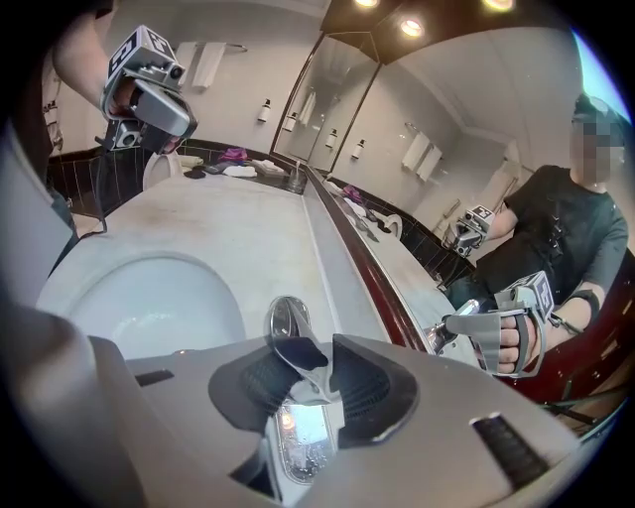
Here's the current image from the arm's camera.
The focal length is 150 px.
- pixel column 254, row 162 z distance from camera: 80 cm
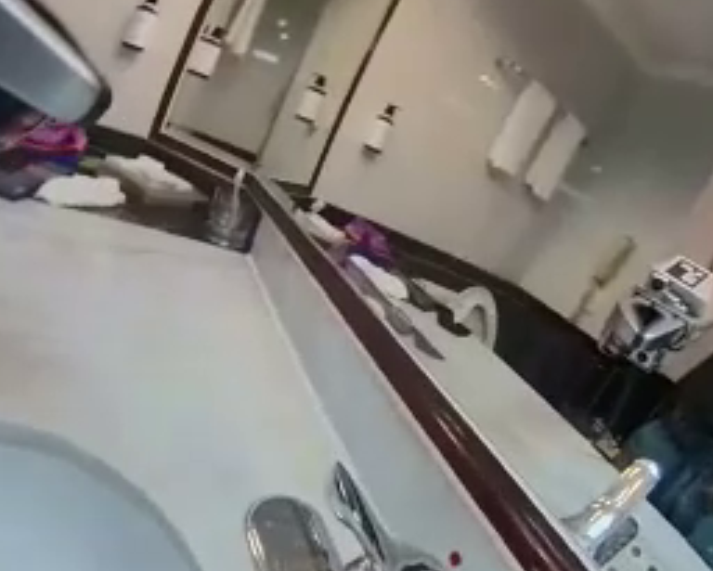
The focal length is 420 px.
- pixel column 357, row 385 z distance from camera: 41 cm
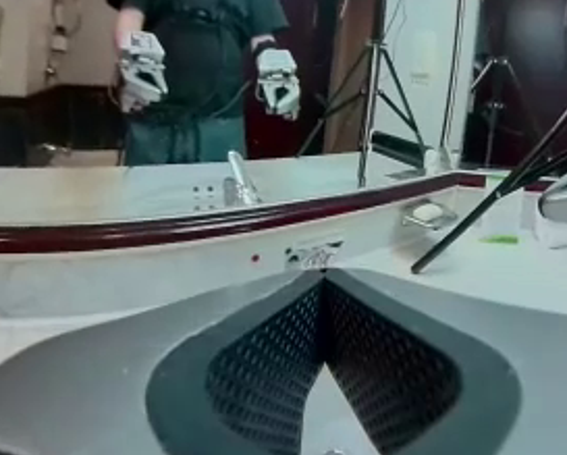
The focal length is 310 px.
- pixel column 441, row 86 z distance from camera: 88 cm
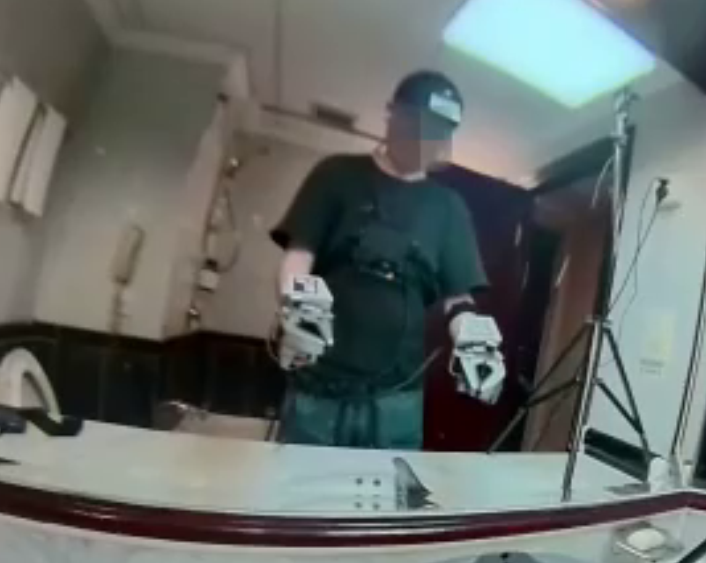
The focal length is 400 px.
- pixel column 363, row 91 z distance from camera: 193 cm
